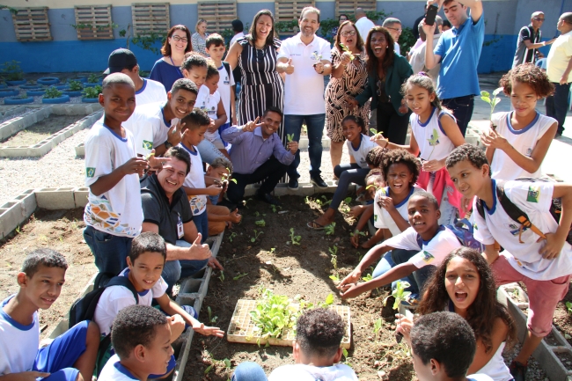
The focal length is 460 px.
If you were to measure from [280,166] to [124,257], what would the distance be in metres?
2.78

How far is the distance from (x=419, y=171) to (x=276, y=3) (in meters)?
14.6

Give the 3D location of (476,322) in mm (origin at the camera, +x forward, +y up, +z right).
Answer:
(2547, -724, 1045)

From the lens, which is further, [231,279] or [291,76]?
[291,76]

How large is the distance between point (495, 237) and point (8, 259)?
4502 mm

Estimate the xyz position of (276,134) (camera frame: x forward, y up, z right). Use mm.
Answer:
(5789, 702, -115)

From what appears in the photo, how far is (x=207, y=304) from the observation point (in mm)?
3908

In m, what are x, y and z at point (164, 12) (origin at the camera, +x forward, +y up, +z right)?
(17.48, 6.69, -4.59)

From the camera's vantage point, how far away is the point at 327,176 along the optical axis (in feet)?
22.9

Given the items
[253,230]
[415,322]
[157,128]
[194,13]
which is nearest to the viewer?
[415,322]

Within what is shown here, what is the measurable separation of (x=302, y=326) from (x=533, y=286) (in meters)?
1.75

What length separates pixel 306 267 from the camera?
453 cm

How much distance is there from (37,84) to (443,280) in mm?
15854

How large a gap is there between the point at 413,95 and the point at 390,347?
7.64 feet

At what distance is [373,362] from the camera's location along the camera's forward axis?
328 cm

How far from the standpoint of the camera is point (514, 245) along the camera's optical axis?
3.03 meters

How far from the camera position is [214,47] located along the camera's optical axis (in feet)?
19.6

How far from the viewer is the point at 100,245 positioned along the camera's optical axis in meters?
3.30

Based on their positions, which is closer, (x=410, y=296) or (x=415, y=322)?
(x=415, y=322)

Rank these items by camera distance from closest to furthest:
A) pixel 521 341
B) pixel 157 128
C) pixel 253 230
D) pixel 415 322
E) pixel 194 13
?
pixel 415 322 → pixel 521 341 → pixel 157 128 → pixel 253 230 → pixel 194 13

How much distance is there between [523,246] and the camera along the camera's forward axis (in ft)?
9.87

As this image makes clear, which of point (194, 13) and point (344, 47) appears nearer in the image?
point (344, 47)

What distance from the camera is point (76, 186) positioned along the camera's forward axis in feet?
21.6
